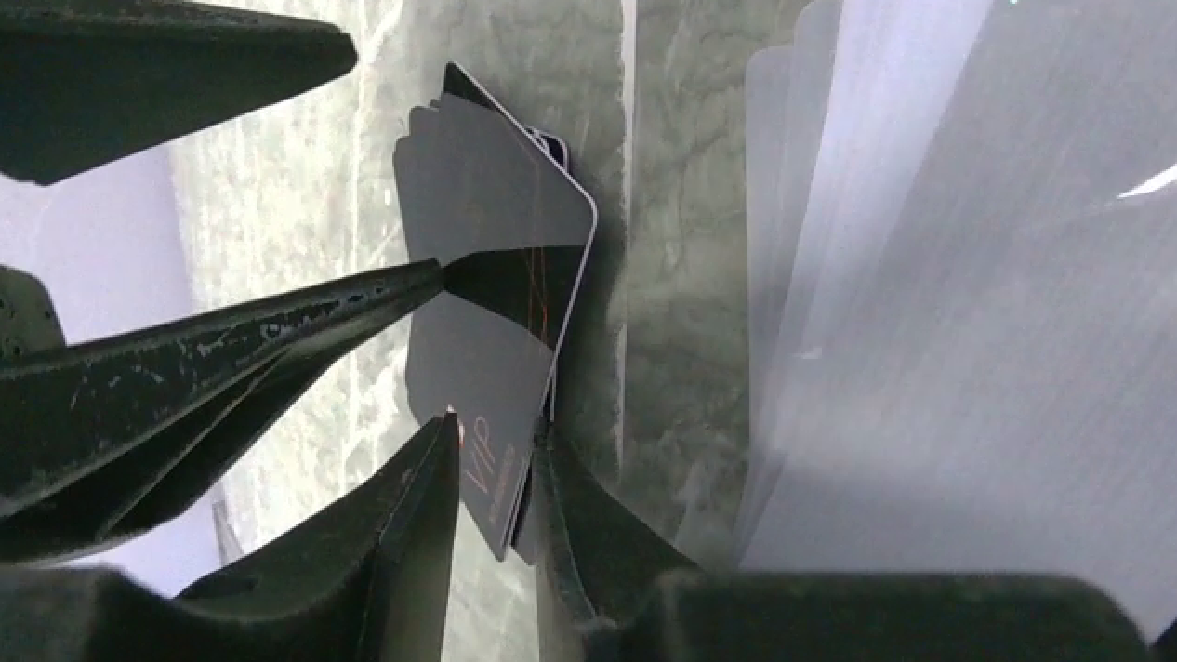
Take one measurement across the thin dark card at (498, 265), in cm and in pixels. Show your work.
Physical size ≈ 8.9 cm
Edges: (490, 95), (513, 530)
Size in pixels = √((513 - 490)² + (530 - 95)²) = 436 px
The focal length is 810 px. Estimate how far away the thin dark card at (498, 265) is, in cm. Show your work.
Depth = focal length · physical size / size in pixels = 810 · 8.9 / 436 = 16.5 cm
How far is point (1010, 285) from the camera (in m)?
0.070
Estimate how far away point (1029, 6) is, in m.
0.064
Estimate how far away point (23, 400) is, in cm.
10.7
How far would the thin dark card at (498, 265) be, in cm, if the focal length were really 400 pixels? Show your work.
Depth = focal length · physical size / size in pixels = 400 · 8.9 / 436 = 8.2 cm
